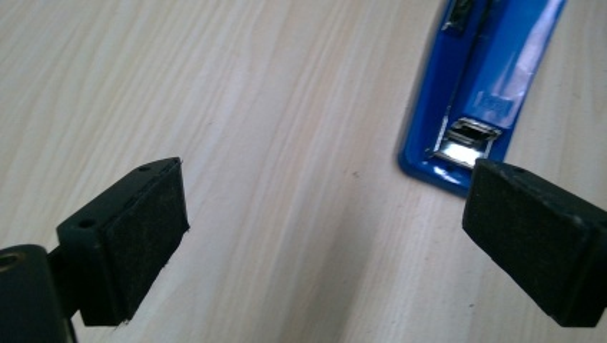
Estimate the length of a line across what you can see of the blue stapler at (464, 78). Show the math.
Real size ≈ 5.3 cm
Opposite edges: (427, 64), (523, 102)
Size in pixels = sqrt((523 - 427)^2 + (102 - 64)^2) = 103 px
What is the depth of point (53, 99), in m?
0.18
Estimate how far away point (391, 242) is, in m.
0.15
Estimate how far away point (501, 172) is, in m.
0.08
